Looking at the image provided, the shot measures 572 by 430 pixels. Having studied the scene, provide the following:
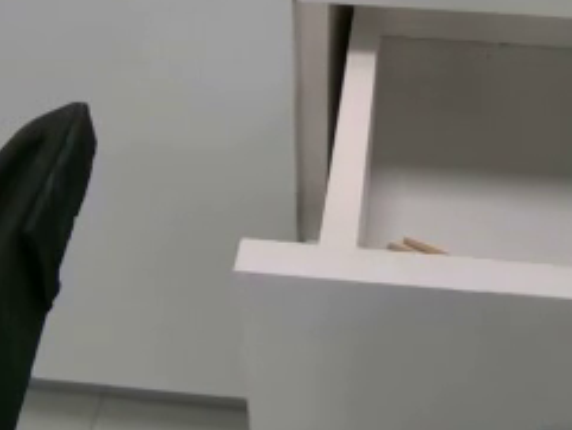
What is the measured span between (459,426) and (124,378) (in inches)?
16.57

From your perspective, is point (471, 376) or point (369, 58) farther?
point (369, 58)

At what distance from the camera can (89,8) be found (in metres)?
0.453

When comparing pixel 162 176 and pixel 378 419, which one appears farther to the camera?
pixel 162 176

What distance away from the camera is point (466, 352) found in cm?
29.8

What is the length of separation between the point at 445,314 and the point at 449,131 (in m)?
0.349

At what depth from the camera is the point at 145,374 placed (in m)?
0.690

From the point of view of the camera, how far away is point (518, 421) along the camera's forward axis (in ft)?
1.086

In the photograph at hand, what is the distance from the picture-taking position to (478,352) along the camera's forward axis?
0.298 meters

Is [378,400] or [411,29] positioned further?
[411,29]

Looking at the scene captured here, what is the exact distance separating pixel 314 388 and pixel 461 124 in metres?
0.344

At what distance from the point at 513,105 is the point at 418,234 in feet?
0.536

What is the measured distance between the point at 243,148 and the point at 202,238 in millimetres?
90

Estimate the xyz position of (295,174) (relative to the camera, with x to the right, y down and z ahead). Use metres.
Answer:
(0.006, -0.027, 0.518)

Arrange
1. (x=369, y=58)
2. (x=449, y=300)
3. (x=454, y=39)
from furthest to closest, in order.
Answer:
(x=454, y=39) → (x=369, y=58) → (x=449, y=300)

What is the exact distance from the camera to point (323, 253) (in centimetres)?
28.7

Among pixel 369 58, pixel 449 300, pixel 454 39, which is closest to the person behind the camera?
pixel 449 300

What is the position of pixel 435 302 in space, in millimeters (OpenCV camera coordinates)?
(53, 31, 277)

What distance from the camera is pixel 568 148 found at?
594 millimetres

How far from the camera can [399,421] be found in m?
0.339

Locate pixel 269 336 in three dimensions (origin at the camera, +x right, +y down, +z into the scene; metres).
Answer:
(-0.006, 0.047, 0.306)

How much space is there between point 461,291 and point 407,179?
30.9 centimetres

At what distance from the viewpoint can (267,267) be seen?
28.2 cm
